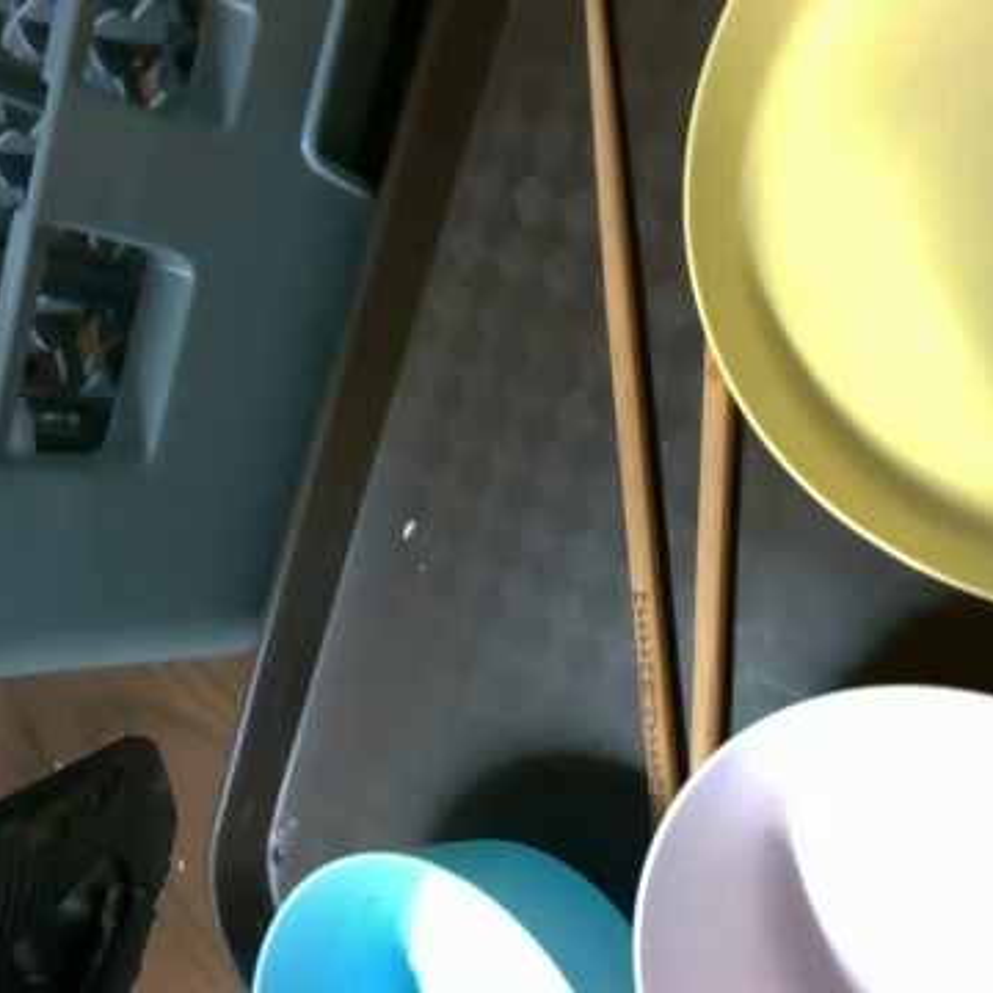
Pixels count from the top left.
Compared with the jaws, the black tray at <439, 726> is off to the left.
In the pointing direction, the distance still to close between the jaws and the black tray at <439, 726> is 14.3 centimeters.
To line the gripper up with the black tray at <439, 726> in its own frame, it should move 5.0 centimeters left and 10.5 centimeters down.
